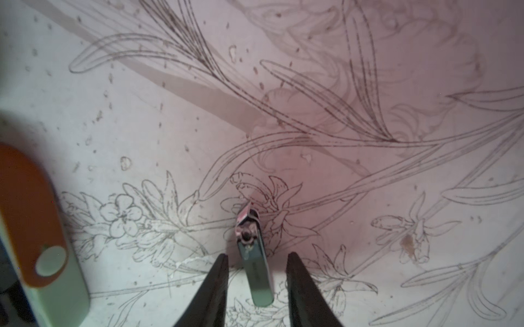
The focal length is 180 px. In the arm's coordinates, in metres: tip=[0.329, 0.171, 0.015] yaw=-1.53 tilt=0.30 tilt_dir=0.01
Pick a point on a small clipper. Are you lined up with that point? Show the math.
Small clipper: pixel (255, 266)
Going straight down, the gripper lands at: (259, 264)
Error right in the image: about -0.002 m
Error up in the image: about 0.002 m
Image right, in the arm's axes = (cos(yaw), sin(yaw)) = (cos(-1.53), sin(-1.53)) = (0.041, -0.999)
Image up, in the arm's axes = (-sin(yaw), cos(yaw)) = (0.999, 0.041)
Move = error right * image right + error up * image up = -0.002 * (0.041, -0.999) + 0.002 * (0.999, 0.041) = (0.002, 0.002) m
New position = tip + move = (0.329, 0.171) + (0.002, 0.002) = (0.331, 0.173) m
Length of the move = sqrt(0.002^2 + 0.002^2) = 0.003 m
Lined up (within 0.02 m)? 0.003 < 0.02, so yes
